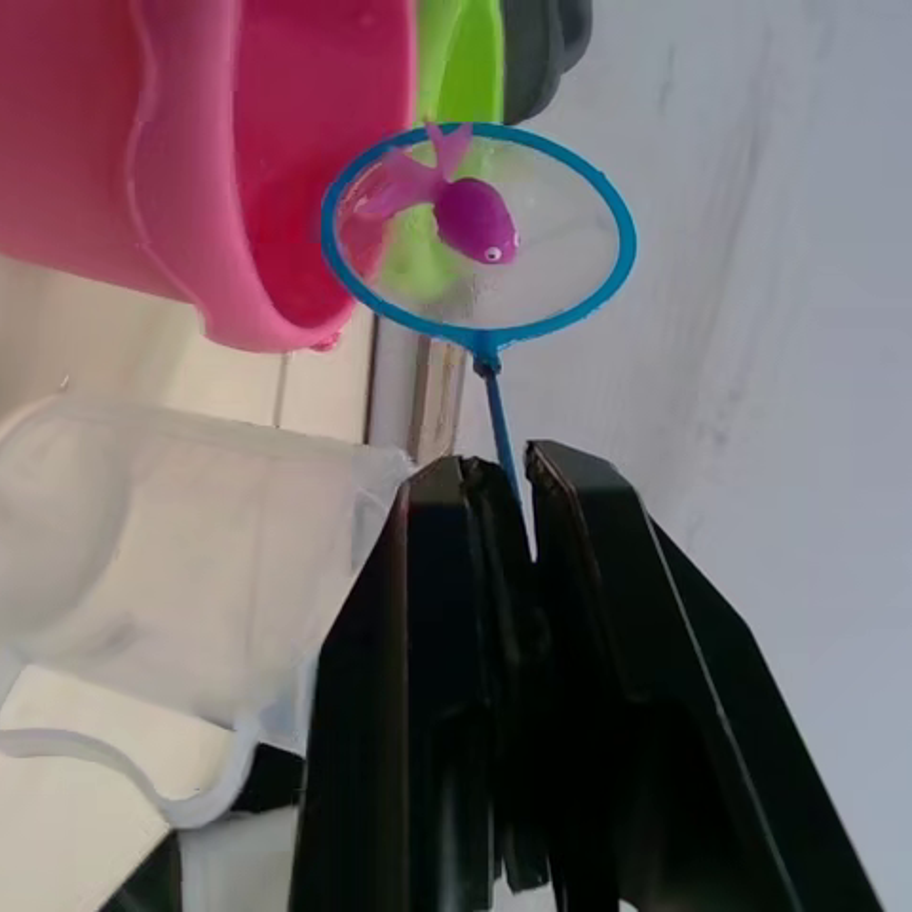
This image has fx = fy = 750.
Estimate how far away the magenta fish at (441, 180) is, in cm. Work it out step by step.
Physical size ≈ 3.1 cm
Edge pixels: (384, 157), (506, 206)
Apparent size = √((506 − 384)² + (206 − 157)²) = 131 px
Distance from the camera = focal length × physical size / apparent size = 750 × 3.1 / 131 = 17.7 cm
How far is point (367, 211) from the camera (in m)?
0.169
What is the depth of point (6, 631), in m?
0.236
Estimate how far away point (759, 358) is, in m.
0.590
